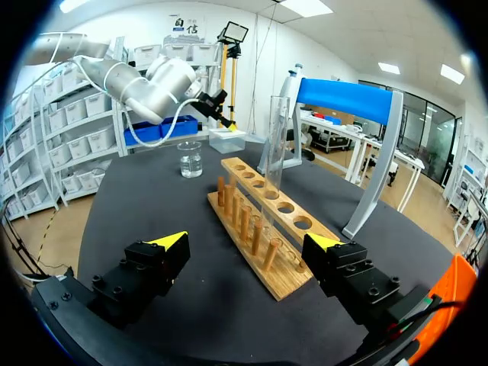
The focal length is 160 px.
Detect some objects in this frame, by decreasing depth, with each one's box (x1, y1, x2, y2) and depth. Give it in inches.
- white table: [300, 111, 365, 183]; 62.8 in
- white storage bin: [191, 44, 217, 66]; 53.2 in
- white storage bin: [164, 43, 190, 61]; 46.7 in
- glass beaker: [177, 141, 203, 178]; 15.5 in

